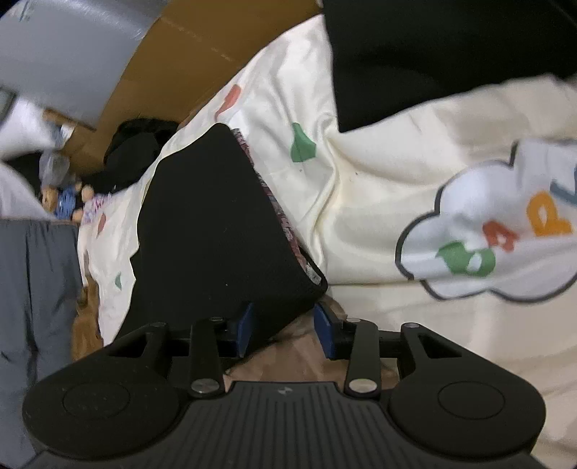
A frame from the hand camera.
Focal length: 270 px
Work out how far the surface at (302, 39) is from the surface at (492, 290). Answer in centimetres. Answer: 37.0 centimetres
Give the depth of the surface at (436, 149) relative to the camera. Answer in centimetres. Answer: Close to 15.5 centimetres.
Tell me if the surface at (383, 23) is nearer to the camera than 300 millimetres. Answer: yep
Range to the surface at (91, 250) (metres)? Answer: I'd say 0.704 metres.
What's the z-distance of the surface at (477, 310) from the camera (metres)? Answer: Its depth is about 0.122 metres.
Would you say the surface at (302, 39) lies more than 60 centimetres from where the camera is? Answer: nope
